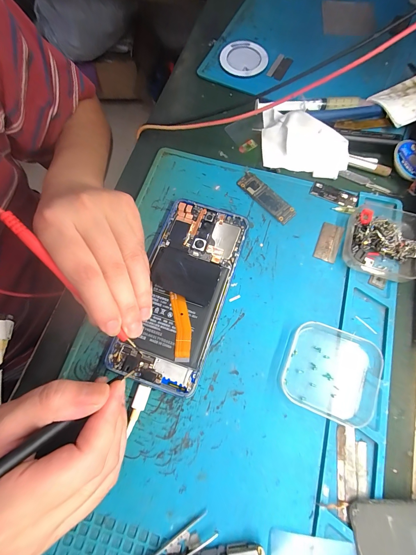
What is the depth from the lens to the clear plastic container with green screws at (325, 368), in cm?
19.8
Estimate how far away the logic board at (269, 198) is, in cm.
24.9
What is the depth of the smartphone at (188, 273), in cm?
21.9
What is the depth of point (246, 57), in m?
0.305
